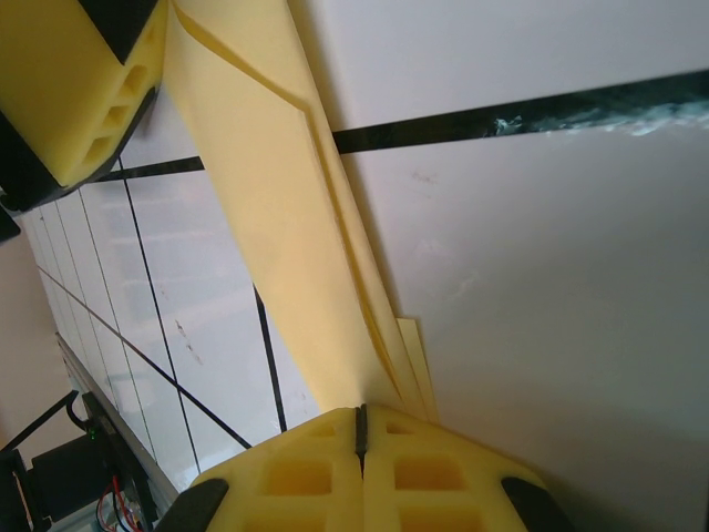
Has pixel (480, 421) got more than 4.7 inches of space between it and the camera? Answer in JSON.
Answer:
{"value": false}
What's the camera depth reading for pixel (201, 213) (inches)? Answer in JSON.
Answer:
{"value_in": 5.3}
Determine the distance from the layered folds located at (278, 212) to pixel (281, 69). Use inches. Answer in JSON.
Answer:
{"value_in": 1.1}
Tell me the distance from the viewpoint to the layered folds located at (278, 212). Use inches. Answer in JSON.
Answer:
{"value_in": 3.7}
So how far is pixel (234, 381) from pixel (93, 310) (inches)? Answer in JSON.
Answer:
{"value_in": 9.8}
For pixel (239, 19) and pixel (93, 310), whose distance to the camera is larger? Answer in JSON.
Answer:
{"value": "pixel (93, 310)"}
Tell me the depth offset from pixel (281, 69) to pixel (234, 381). Use inches. Answer in JSON.
Answer:
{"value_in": 2.8}
Report the depth value at pixel (129, 177). Use inches. Answer in JSON.
Answer:
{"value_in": 7.1}
